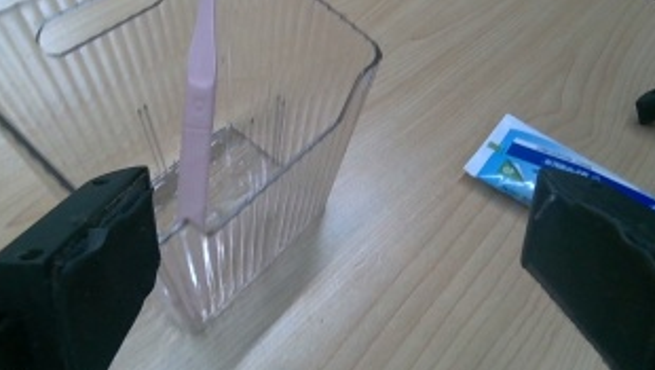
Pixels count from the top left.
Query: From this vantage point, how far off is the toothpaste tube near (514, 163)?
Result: Estimated at 0.267 m.
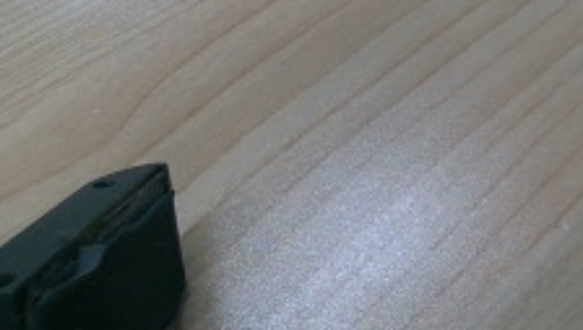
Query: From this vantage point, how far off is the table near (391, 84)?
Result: Estimated at 0.119 m.
